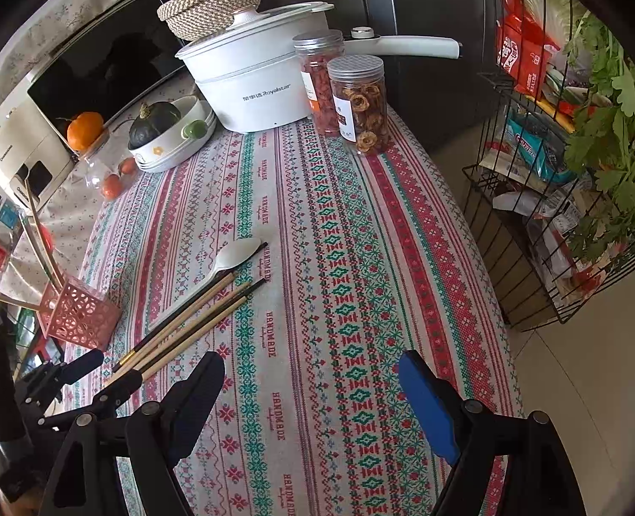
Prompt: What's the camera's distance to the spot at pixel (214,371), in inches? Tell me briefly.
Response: Looks like 3.9 inches.

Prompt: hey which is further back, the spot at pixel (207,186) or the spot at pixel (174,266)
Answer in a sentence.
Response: The spot at pixel (207,186), it's more distant.

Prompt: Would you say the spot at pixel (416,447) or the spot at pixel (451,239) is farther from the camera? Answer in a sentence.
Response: The spot at pixel (451,239), it's more distant.

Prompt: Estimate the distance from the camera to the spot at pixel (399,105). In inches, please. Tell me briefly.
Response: 18.5 inches or so.

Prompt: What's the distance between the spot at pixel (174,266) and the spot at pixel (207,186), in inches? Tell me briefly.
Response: Around 4.9 inches, point to point.

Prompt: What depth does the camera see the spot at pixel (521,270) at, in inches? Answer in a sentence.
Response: Its depth is about 12.5 inches.

